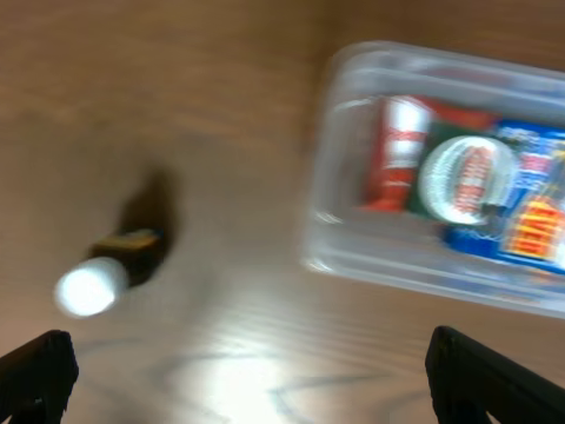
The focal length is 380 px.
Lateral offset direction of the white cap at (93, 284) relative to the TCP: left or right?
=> Left!
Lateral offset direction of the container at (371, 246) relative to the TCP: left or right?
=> Right!
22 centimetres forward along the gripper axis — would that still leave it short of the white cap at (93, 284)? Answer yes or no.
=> No.
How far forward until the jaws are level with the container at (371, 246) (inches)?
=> Approximately 8 inches.
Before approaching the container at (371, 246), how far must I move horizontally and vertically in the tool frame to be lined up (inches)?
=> 4 inches right / 4 inches down.
